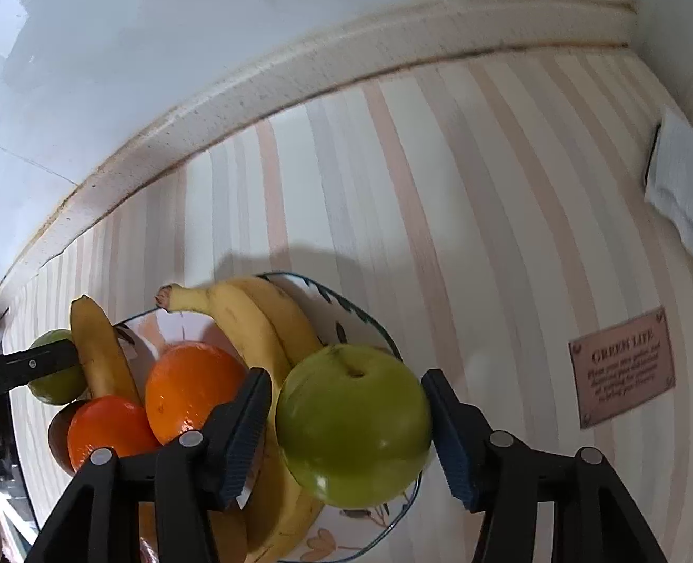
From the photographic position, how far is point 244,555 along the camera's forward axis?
100 millimetres

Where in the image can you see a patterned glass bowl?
(363,314)

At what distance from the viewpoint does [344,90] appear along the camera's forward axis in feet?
0.69

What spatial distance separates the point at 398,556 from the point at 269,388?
0.444ft

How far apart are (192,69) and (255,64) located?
0.152 ft

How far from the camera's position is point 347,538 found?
0.13 meters

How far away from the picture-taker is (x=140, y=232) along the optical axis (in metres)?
0.24

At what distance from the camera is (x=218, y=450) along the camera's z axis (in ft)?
0.23

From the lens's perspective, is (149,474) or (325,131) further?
(325,131)

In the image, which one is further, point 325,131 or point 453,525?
point 325,131

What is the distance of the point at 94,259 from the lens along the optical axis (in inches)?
10.40

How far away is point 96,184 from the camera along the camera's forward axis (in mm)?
231

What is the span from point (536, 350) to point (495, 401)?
3.3 centimetres

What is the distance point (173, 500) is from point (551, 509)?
0.592ft

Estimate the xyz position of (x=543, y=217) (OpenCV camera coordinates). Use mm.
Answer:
(109, -36, 154)

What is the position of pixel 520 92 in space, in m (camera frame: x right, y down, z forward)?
(0.119, -0.131, 0.172)

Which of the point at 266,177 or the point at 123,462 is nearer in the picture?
the point at 123,462

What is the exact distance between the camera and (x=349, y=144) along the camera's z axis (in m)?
0.20
